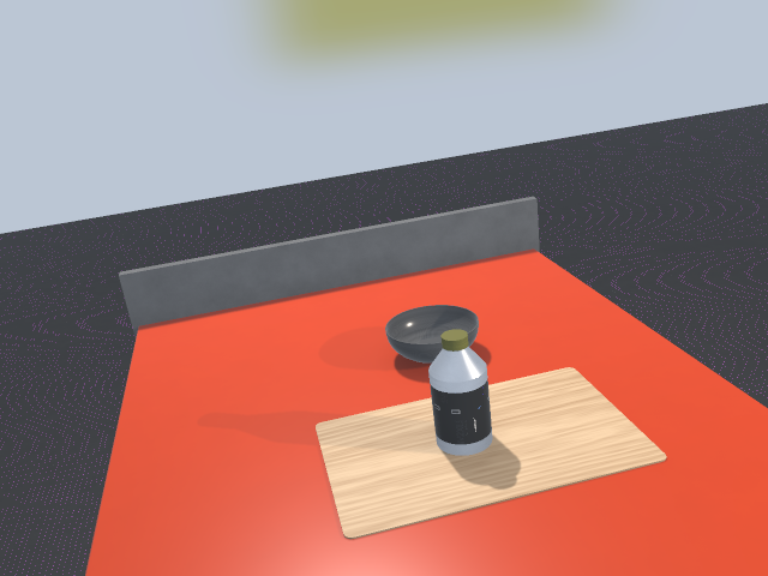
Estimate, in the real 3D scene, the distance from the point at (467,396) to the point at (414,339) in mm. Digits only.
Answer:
321
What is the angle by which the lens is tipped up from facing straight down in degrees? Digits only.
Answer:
69
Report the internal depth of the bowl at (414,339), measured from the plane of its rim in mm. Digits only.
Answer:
43
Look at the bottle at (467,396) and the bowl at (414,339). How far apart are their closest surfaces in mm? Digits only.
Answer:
138
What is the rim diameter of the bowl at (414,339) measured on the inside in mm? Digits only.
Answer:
135
